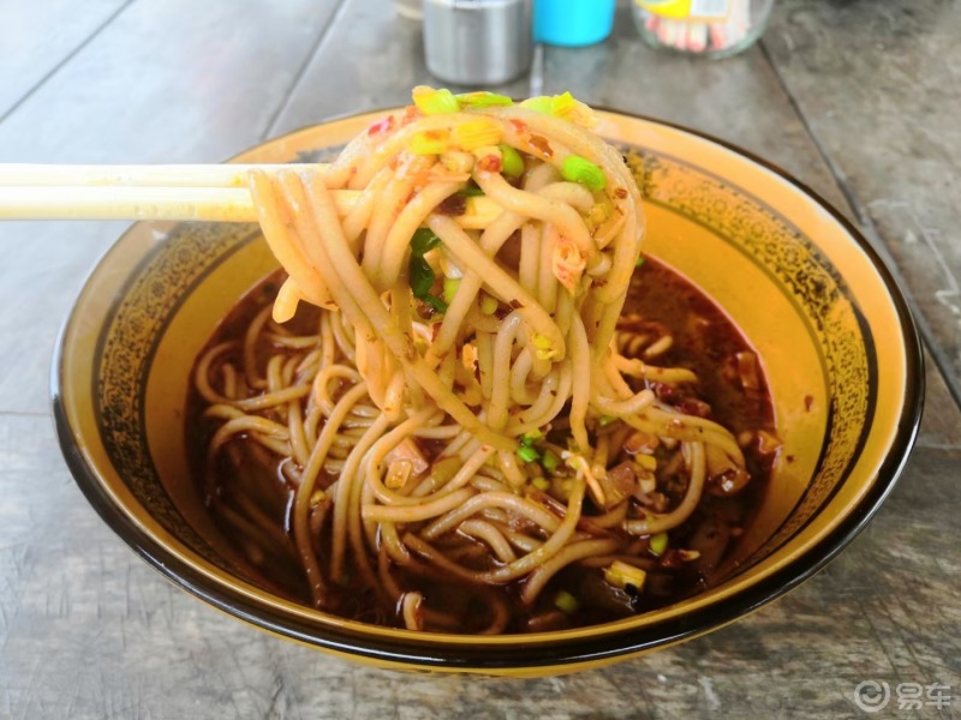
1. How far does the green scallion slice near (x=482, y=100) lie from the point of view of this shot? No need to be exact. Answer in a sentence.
Along the camera's viewing axis, the green scallion slice near (x=482, y=100) is 22 centimetres out.
